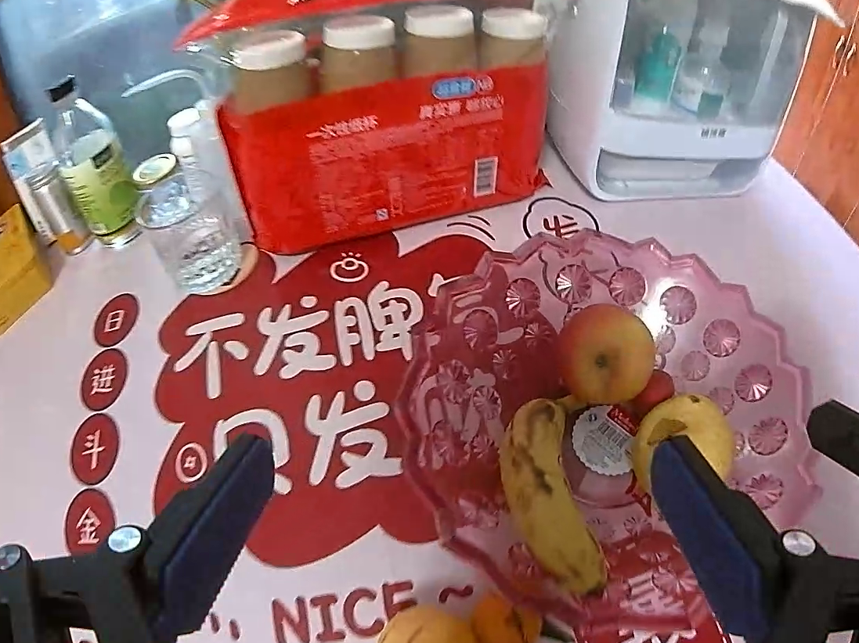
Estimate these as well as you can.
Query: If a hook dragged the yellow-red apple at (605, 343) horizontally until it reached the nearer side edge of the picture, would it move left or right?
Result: Right
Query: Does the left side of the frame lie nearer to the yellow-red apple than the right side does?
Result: No
